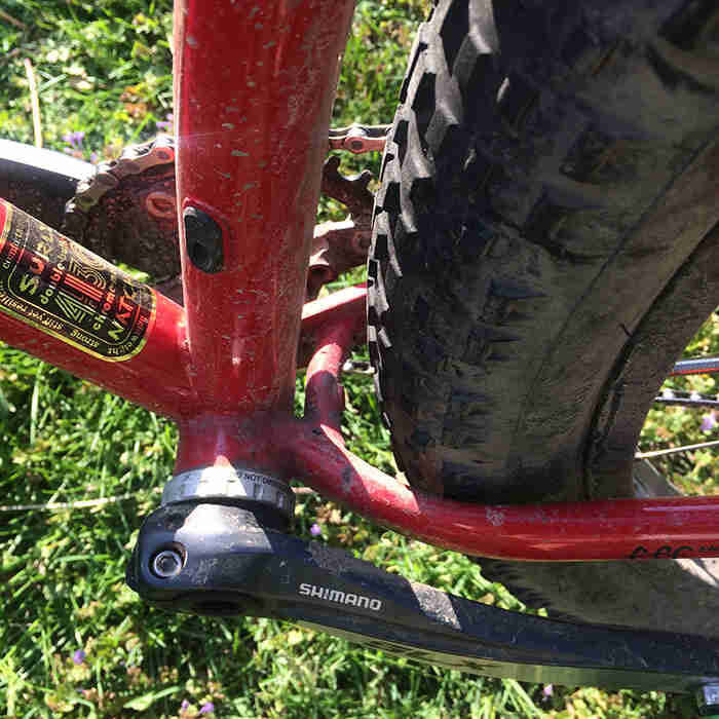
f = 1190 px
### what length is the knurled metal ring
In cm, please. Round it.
4 centimetres.

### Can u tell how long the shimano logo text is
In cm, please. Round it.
3 centimetres.

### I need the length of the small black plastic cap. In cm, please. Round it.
2 centimetres.

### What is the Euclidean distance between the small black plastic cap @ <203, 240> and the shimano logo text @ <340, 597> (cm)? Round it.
13 centimetres.

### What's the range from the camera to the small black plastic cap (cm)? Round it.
36 centimetres.

